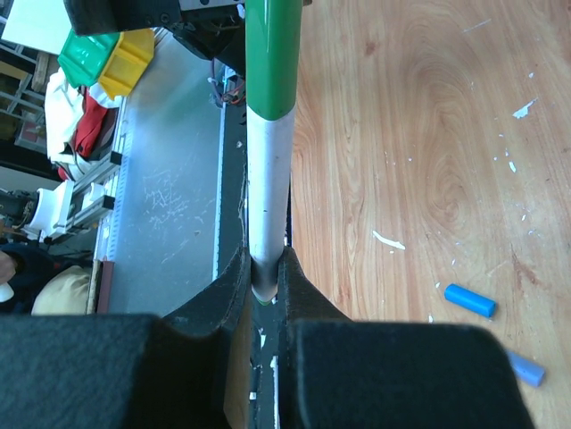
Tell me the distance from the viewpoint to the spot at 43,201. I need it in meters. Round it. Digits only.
0.90
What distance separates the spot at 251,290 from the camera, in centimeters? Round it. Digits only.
10
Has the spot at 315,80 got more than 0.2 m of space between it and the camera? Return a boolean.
true
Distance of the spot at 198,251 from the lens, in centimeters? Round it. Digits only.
49
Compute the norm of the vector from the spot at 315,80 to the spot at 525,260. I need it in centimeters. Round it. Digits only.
29
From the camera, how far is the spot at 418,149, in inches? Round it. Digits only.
12
